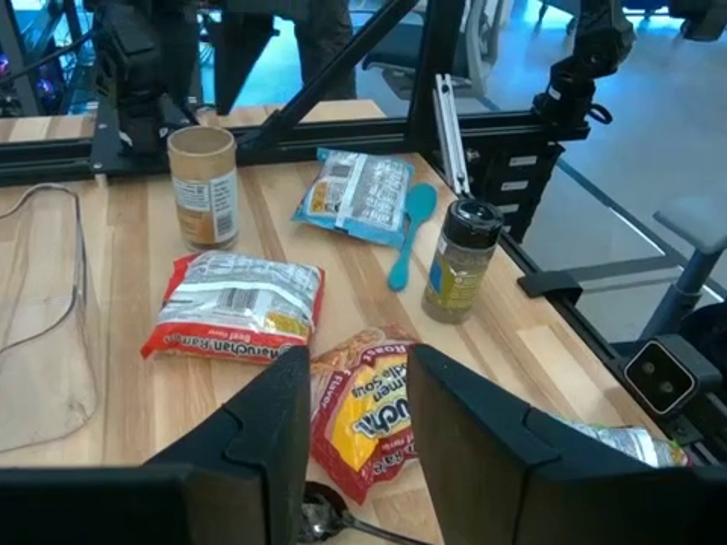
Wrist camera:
Query: What lateral and vertical jog brings the TCP onto the line toward the tan cylindrical can at (202, 146)? Reply in plain English.
Result: Jog 121 mm left and 15 mm up.
Query: Is the gripper pointing at the small jar at (474, 218) tightly enough, meaning within 50 mm? (Y/N)
Result: N.
Query: From fingertips to the crinkled yellow Maruchan ramen packet at (364, 447), what's the distance? Reply in plain English.
Result: 203 mm in a straight line.
